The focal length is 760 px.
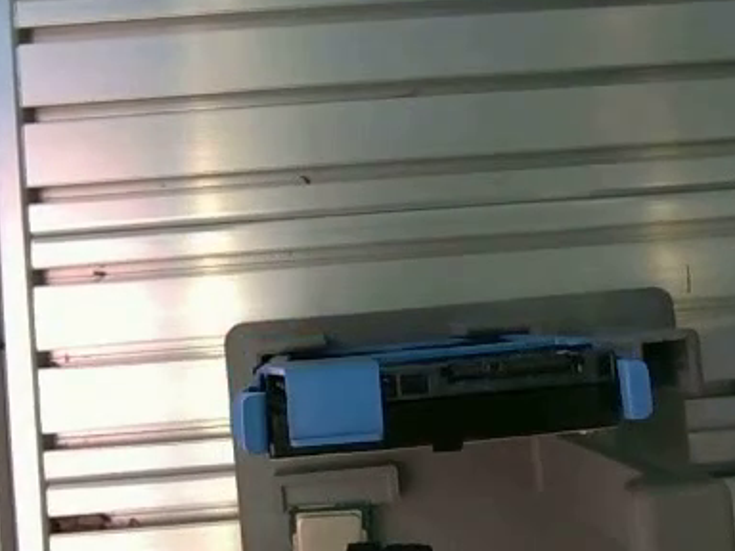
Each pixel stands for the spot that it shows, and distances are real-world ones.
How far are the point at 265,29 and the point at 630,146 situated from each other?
19.1 cm

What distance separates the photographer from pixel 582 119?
0.381 meters

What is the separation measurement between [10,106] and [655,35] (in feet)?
1.054

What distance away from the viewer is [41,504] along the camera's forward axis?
0.355m

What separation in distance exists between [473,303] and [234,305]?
4.56 inches

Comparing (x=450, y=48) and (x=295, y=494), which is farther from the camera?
(x=450, y=48)

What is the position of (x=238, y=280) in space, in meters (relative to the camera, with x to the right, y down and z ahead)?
(-0.063, 0.002, 0.366)

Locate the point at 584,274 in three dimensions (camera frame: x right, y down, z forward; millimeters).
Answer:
(106, 0, 377)

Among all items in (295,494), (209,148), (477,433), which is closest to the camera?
(477,433)

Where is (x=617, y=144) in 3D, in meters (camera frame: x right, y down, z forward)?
(0.124, -0.065, 0.382)

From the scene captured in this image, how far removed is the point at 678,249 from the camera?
0.381 meters

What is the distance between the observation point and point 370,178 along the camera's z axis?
376mm

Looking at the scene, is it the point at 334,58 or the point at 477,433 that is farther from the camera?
the point at 334,58

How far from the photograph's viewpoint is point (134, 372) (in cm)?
36.1

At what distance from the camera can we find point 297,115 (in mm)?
373

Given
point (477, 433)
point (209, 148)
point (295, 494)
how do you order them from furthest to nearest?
point (209, 148)
point (295, 494)
point (477, 433)

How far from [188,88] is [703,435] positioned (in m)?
0.305

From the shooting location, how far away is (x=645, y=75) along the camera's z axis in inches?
15.23

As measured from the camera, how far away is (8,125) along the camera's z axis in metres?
0.362

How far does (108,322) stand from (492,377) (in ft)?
0.712

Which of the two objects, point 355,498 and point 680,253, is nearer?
point 355,498

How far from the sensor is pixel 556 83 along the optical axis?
0.385 m

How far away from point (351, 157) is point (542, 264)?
10.7 centimetres
